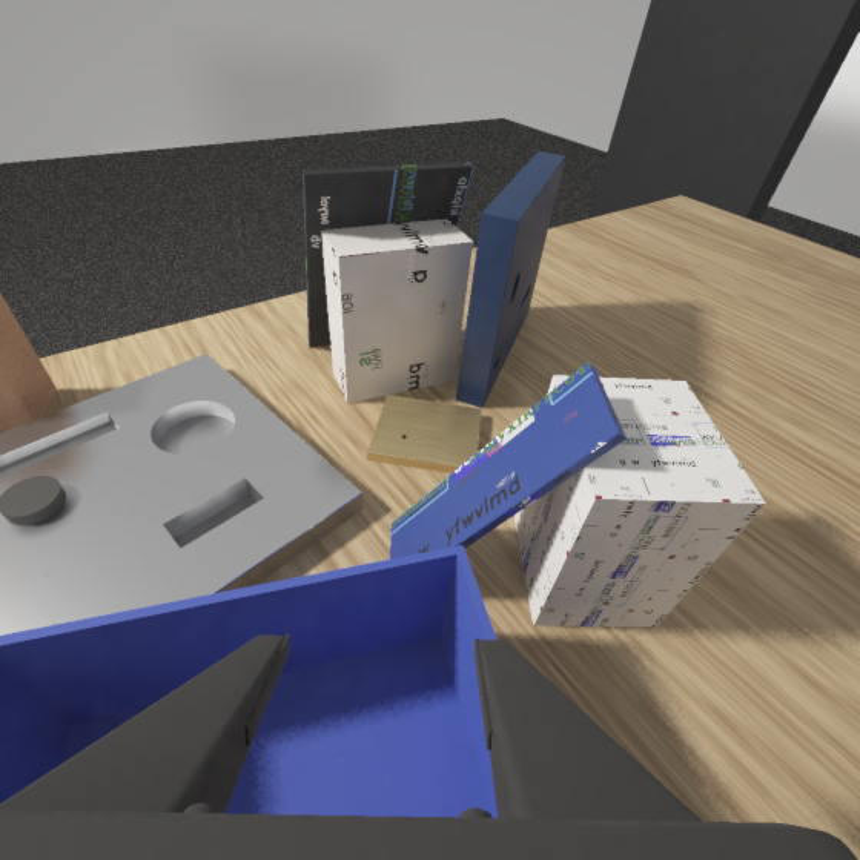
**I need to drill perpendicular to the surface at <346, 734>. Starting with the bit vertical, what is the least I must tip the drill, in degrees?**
0

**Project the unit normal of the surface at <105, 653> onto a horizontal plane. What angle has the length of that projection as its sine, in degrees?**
90

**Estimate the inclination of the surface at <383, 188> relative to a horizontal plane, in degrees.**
71

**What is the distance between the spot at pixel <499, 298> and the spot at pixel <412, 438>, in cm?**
11.4

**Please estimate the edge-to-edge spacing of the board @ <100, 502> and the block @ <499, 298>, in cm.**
12.6

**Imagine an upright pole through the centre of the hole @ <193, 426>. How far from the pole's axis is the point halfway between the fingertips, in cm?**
23.7

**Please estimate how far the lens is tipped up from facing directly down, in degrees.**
47

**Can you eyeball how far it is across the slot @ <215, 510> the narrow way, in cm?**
2.1

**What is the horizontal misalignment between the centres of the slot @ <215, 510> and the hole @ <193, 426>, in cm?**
7.8

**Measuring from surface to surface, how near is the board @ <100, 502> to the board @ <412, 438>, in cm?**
3.0

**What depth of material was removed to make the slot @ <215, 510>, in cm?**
1.6

